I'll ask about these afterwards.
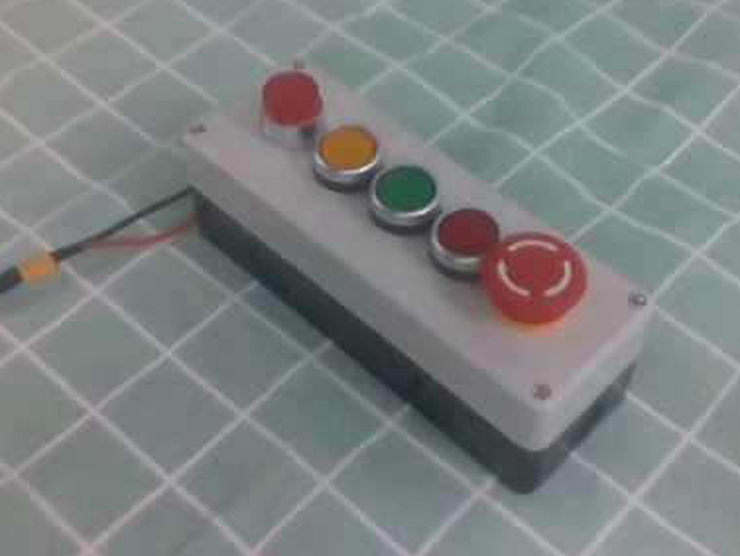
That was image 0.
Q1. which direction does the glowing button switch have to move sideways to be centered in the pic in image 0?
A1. left

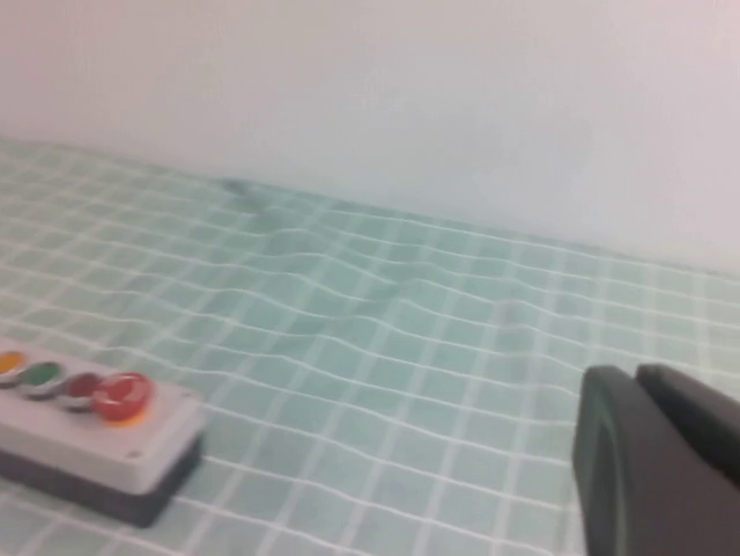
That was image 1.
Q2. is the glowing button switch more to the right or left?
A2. left

